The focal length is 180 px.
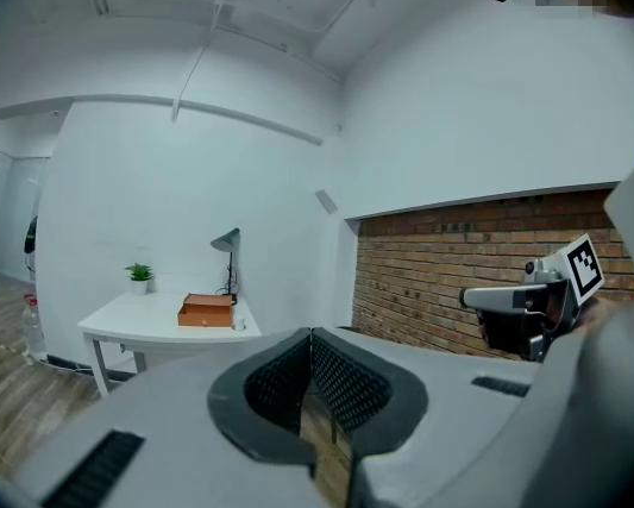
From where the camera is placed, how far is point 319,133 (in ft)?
4.686

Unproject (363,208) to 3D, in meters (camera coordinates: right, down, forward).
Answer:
(0.349, -0.335, 1.296)

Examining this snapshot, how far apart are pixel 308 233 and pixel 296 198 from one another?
1.031 feet

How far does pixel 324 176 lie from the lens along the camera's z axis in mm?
1537

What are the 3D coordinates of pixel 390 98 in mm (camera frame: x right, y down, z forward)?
(568, -1148, 1015)

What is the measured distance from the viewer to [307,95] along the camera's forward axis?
1.329 metres

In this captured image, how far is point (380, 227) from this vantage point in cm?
133.5

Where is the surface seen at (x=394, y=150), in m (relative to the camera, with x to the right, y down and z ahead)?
(0.526, -0.684, 1.043)

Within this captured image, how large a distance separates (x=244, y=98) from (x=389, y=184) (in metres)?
1.310

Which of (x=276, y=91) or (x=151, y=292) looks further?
(x=276, y=91)

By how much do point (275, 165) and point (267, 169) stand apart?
0.078 metres

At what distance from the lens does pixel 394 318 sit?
3.857 feet

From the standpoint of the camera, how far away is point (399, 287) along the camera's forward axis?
1.165m

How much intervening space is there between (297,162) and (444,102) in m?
1.142

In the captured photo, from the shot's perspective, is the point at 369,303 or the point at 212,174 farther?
the point at 369,303

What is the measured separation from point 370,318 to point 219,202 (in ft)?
4.674

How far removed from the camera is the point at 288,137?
134.0cm

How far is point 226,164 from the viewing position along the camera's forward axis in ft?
3.681

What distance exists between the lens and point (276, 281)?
137.8 centimetres

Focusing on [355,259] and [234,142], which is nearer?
[234,142]

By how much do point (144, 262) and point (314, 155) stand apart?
1585mm
